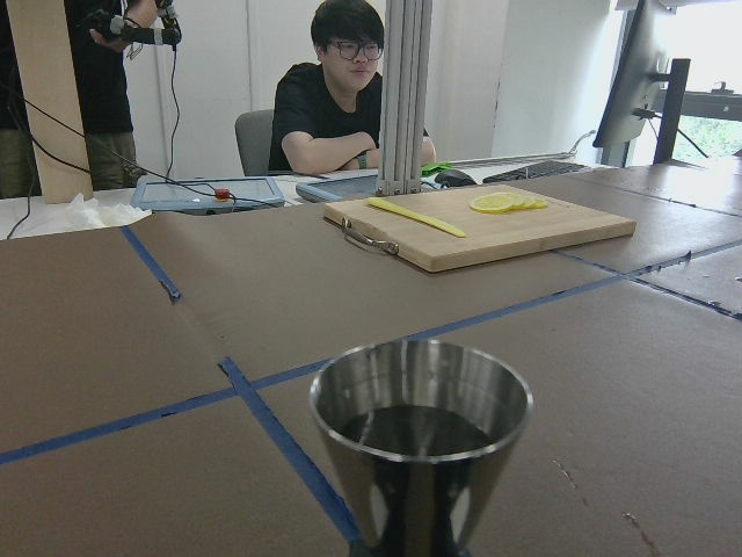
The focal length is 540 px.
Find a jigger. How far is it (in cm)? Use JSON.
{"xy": [421, 420], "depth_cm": 19.6}
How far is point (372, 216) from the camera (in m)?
0.66
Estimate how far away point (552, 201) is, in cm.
77.1
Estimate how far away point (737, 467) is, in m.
0.29
